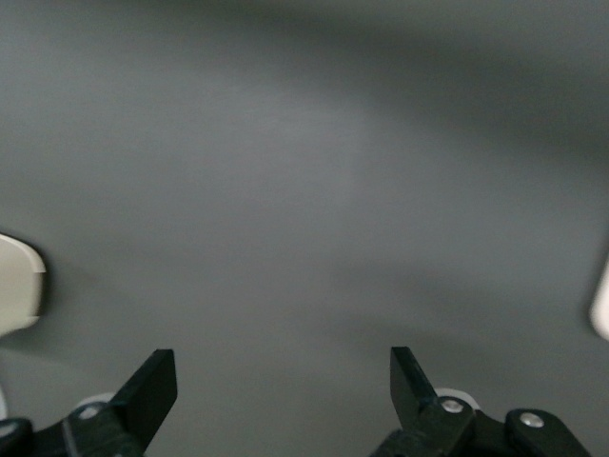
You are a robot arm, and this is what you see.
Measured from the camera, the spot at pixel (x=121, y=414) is 11.3 cm away.
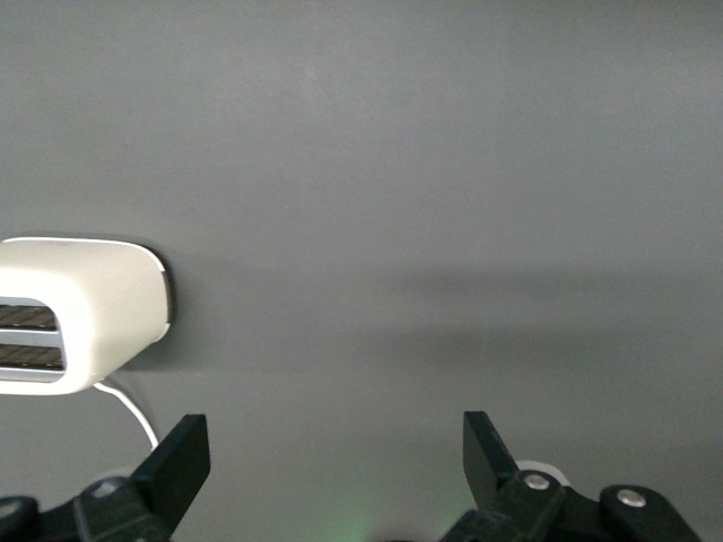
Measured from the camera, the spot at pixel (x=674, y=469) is 58.6 cm away.
